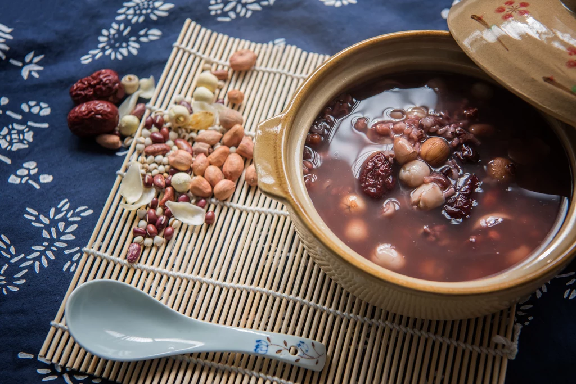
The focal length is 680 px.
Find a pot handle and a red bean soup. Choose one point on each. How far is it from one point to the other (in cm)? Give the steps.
Pot handle: at (270, 158), depth ~ 30.3 cm
Red bean soup: at (436, 176), depth ~ 32.7 cm
Offset across the image ~ 8.0 cm
Depth offset = 32.7 - 30.3 = 2.4 cm
Distance = sqrt(offset across the image**2 + depth offset**2) = sqrt(8.0**2 + 2.4**2) = 8.4 cm
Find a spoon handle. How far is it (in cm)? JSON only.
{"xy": [276, 346], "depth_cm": 33.7}
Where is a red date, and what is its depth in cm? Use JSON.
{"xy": [98, 87], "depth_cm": 40.3}
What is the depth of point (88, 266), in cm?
36.4
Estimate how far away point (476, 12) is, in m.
0.316
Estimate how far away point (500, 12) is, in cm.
31.0
